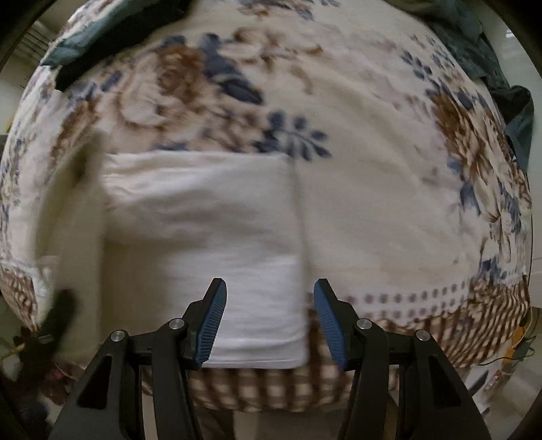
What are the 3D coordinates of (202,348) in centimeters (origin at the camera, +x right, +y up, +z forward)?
(-2.7, -4.7, 6.9)

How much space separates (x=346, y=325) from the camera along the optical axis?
0.076 meters

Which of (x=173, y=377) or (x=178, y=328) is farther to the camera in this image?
(x=178, y=328)

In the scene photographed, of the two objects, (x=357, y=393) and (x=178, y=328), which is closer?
(x=357, y=393)

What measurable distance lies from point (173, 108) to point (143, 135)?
45mm

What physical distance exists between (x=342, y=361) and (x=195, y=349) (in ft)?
0.181

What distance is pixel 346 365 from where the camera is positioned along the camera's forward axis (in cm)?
6.1

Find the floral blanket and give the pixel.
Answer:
(389, 189)

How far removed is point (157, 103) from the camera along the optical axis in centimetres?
18.6

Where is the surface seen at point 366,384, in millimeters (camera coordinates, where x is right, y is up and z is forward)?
(30, -48, 45)

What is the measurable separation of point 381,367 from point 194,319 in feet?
0.249

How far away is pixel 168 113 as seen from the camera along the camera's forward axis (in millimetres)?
186

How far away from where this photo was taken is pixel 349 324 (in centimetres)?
7.6

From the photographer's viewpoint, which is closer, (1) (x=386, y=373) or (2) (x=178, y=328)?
(1) (x=386, y=373)

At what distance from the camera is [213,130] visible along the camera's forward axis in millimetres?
191

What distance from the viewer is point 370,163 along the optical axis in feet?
0.673

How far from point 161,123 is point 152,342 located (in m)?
0.214

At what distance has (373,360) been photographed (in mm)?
54
